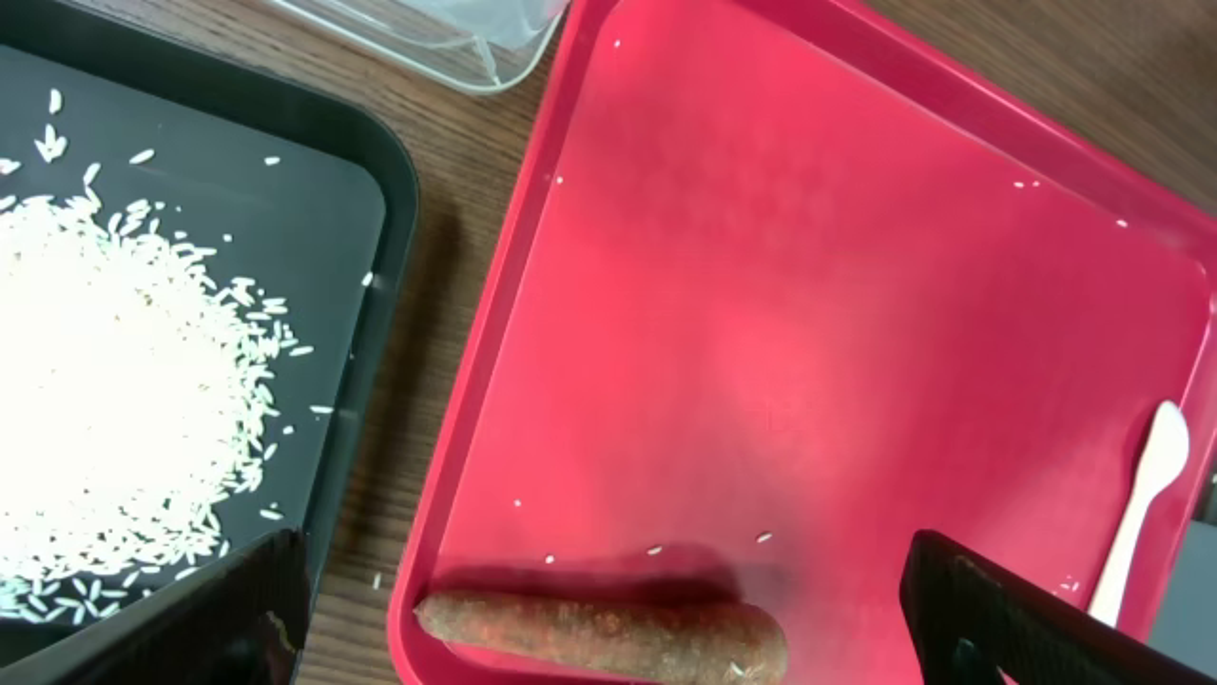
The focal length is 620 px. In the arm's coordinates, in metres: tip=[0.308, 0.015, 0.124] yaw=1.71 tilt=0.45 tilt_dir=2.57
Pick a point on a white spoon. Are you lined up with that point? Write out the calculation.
White spoon: pixel (1164, 457)
Going straight down, the gripper lands at: (493, 393)
Gap right in the image ≈ 0.364 m
Gap up in the image ≈ -0.053 m
Image right, in the arm's axes = (cos(yaw), sin(yaw)) = (cos(1.71), sin(1.71)) = (-0.139, 0.990)
Image up, in the arm's axes = (-sin(yaw), cos(yaw)) = (-0.990, -0.139)
Move = gap right × image right + gap up × image up = 0.364 × (-0.139, 0.990) + (-0.053) × (-0.990, -0.139) = (0.002, 0.368) m
Goal = tip + move = (0.308, 0.015) + (0.002, 0.368) = (0.310, 0.383) m
Distance to move = √(0.002² + 0.368²) = 0.368 m
Lined up (within 0.02 m)? 0.368 ≥ 0.02, so no
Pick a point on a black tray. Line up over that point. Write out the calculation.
Black tray: pixel (314, 212)
Going straight down, the gripper lands at: (493, 393)
Gap right in the image ≈ -0.057 m
Gap up in the image ≈ 0.062 m
Image right, in the arm's axes = (cos(yaw), sin(yaw)) = (cos(1.71), sin(1.71)) = (-0.139, 0.990)
Image up, in the arm's axes = (-sin(yaw), cos(yaw)) = (-0.990, -0.139)
Move = gap right × image right + gap up × image up = -0.057 × (-0.139, 0.990) + 0.062 × (-0.990, -0.139) = (-0.053, -0.065) m
Goal = tip + move = (0.308, 0.015) + (-0.053, -0.065) = (0.255, -0.050) m
Distance to move = √((-0.053)² + (-0.065)²) = 0.084 m
Lined up already (within 0.02 m)? 0.084 ≥ 0.02, so no
